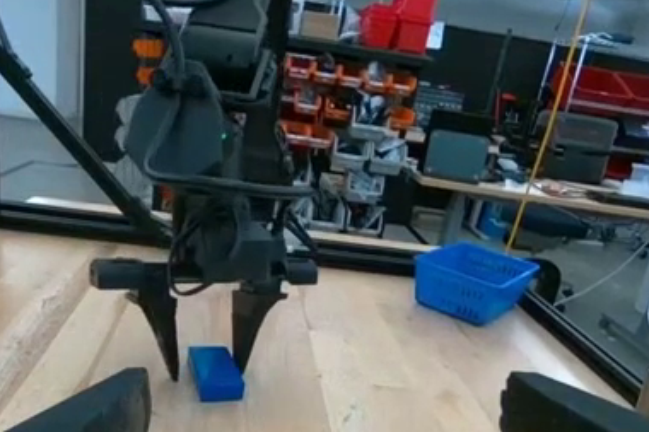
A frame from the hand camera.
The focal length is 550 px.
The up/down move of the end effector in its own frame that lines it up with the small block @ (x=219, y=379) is 16 centimetres down.
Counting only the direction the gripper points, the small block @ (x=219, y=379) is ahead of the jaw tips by 29 centimetres.
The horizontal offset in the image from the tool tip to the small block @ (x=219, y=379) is 5 centimetres left.
